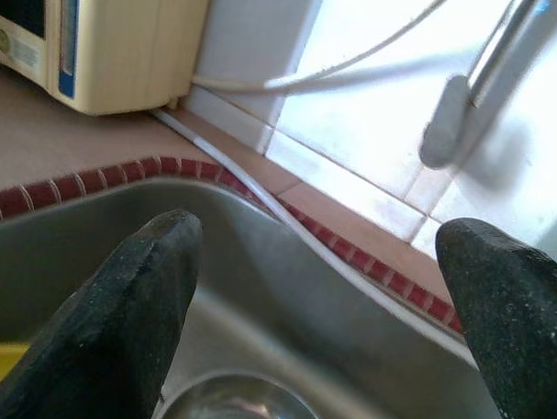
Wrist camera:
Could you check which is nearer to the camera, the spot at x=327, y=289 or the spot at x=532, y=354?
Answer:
The spot at x=532, y=354.
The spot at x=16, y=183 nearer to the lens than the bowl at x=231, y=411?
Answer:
Yes.
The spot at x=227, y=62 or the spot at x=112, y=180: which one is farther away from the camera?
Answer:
The spot at x=227, y=62.
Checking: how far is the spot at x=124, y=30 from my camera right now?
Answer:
299 millimetres.
